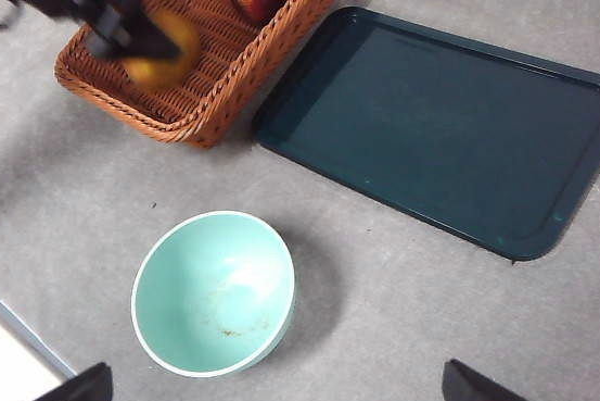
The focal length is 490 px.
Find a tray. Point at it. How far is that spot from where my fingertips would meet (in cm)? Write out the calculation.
Where the fingertips would meet: at (281, 377), depth ≈ 12.3 cm
Tray: at (443, 129), depth ≈ 39.2 cm
Forward = object depth − fingertip depth = 39.2 − 12.3 = 26.9 cm
Right of the fingertips ≈ 13.1 cm
Down from the fingertips ≈ -13.3 cm
Total distance = √(forward² + right² + down²) = √(26.9² + 13.1² + (-13.3)²) = 32.7 cm
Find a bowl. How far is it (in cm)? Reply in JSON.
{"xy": [212, 293], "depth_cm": 39.7}
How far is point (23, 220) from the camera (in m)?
0.49
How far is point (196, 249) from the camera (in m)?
0.38
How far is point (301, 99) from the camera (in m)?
0.45
